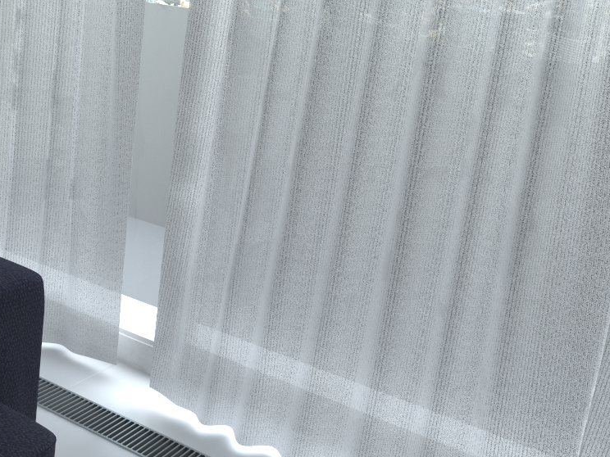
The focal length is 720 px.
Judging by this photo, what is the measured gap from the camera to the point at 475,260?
1602mm

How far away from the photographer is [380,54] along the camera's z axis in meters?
1.60

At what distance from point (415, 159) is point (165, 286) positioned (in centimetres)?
82

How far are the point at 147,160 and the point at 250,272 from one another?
1.76 ft

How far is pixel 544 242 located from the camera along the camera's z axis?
1.53m

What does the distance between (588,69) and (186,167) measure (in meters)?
1.01

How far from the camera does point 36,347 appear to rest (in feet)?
5.34

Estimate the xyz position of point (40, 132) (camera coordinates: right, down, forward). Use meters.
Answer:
(-0.82, -0.30, 2.22)

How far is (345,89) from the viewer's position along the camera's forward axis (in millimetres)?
1681

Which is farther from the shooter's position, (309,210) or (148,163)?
(148,163)

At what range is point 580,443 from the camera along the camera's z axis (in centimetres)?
157

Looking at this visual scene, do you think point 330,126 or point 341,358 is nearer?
point 330,126

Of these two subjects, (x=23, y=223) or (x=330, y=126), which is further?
(x=23, y=223)

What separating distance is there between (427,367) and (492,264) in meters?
0.29

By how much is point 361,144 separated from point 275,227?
344 mm

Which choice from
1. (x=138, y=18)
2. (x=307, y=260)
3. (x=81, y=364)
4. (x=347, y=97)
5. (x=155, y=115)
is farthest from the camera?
(x=81, y=364)

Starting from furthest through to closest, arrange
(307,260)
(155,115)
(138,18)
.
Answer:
1. (155,115)
2. (138,18)
3. (307,260)

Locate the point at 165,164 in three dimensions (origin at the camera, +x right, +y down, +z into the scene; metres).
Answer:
(-0.41, -0.19, 2.13)

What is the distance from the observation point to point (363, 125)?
5.39 ft

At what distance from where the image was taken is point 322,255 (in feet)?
5.87

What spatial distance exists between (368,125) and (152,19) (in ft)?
2.67

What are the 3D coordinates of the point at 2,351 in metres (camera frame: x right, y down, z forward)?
(-0.64, 0.26, 1.54)

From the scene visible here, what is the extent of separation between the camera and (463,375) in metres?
1.68
